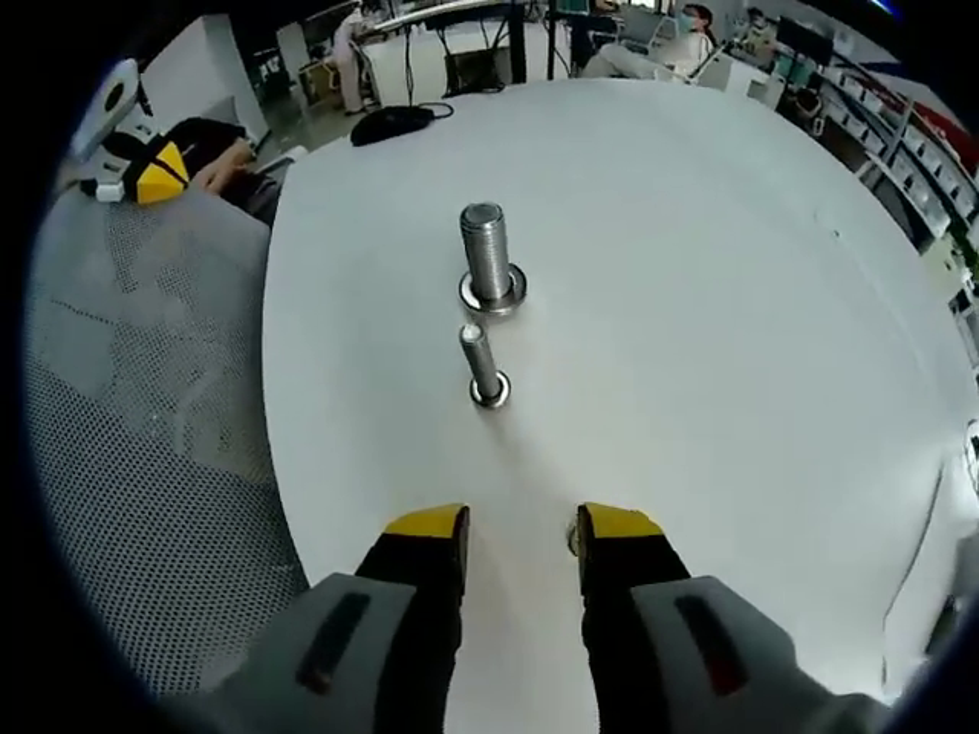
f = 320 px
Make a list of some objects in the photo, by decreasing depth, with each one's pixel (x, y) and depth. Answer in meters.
- black computer mouse: [392, 121]; 0.302 m
- silver metal bolt: [491, 285]; 0.159 m
- silver metal bolt: [488, 387]; 0.144 m

